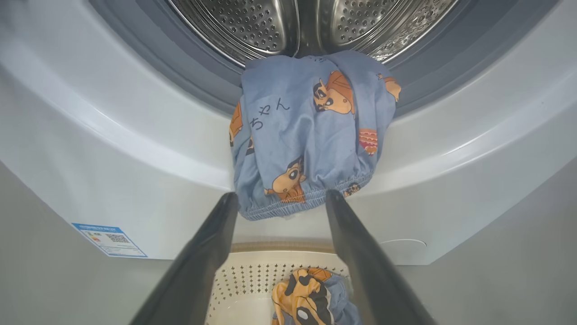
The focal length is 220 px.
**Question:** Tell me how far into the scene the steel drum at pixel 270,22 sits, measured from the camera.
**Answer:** 413 millimeters

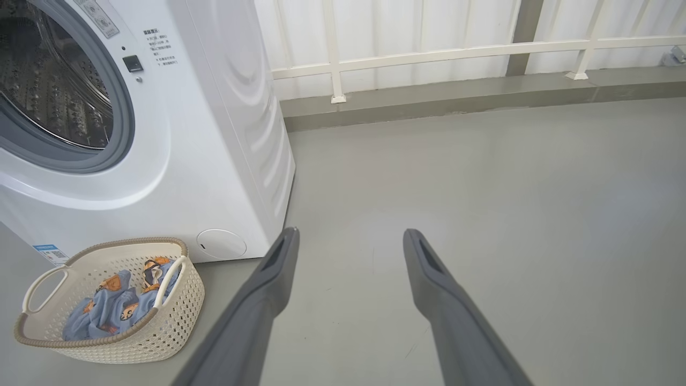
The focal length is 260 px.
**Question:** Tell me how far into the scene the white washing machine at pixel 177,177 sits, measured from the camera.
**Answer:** 475 millimeters

